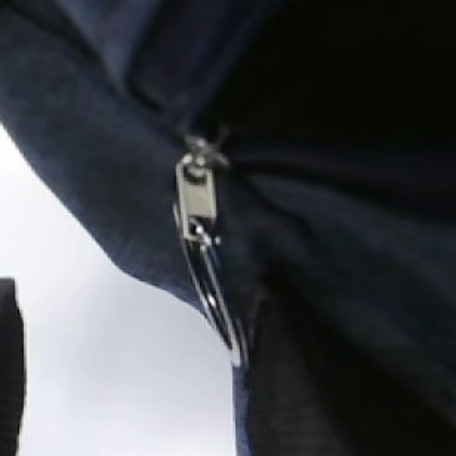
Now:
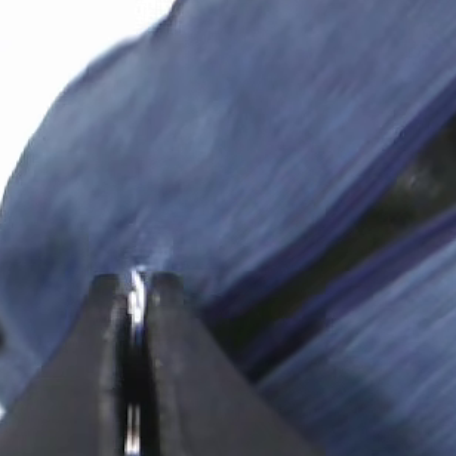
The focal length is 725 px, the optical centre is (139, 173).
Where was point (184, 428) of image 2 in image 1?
on the gripper
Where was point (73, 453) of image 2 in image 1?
on the gripper
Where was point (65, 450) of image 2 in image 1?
on the gripper
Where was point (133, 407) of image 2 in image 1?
on the gripper
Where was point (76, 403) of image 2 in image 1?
on the gripper
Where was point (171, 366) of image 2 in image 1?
on the gripper
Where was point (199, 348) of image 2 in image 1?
on the gripper
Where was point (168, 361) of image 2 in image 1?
on the gripper
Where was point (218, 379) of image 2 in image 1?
on the gripper
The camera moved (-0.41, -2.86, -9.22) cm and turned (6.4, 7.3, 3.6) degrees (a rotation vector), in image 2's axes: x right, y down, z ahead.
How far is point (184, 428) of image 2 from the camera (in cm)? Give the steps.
Same point in image 1: it moves with the camera, so can't triangulate
Depth ≈ 7.6 cm
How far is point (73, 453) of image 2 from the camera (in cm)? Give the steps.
Same point in image 1: it moves with the camera, so can't triangulate
Depth ≈ 7.1 cm
